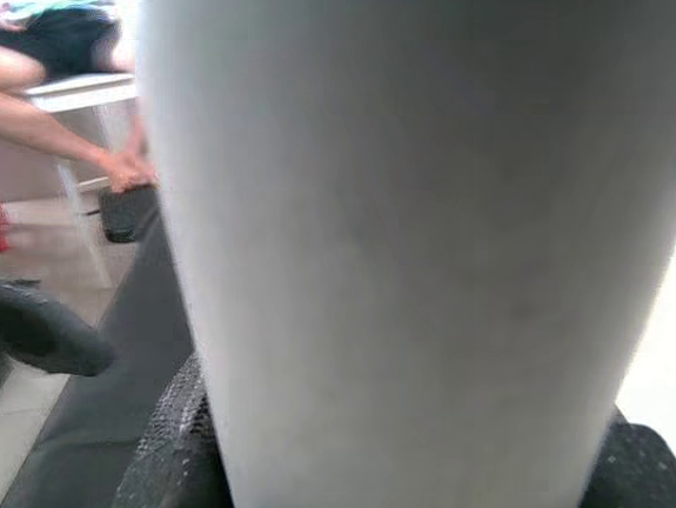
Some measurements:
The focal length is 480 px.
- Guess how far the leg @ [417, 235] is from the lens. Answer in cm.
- Maybe 4.5 centimeters.
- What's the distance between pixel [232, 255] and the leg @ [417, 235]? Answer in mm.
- It's about 20 millimeters.
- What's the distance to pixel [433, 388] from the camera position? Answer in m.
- It's 0.051 meters away.
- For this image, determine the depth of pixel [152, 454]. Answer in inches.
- The camera is 2.4 inches from pixel [152, 454].
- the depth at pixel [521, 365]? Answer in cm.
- About 5.1 centimeters from the camera.
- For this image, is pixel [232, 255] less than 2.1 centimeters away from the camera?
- No.
